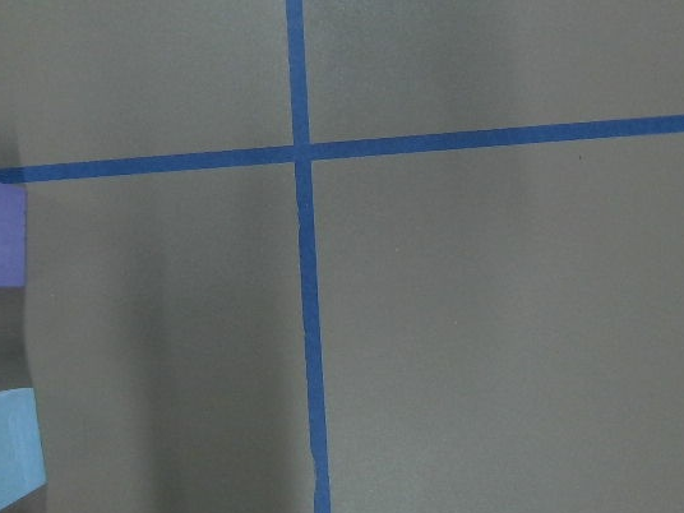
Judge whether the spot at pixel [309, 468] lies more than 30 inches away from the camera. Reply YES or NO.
NO

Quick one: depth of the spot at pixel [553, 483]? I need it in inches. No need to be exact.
14 inches

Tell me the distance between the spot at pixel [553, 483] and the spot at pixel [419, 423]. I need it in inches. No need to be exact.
3 inches

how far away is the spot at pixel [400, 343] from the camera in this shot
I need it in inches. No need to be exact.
14 inches

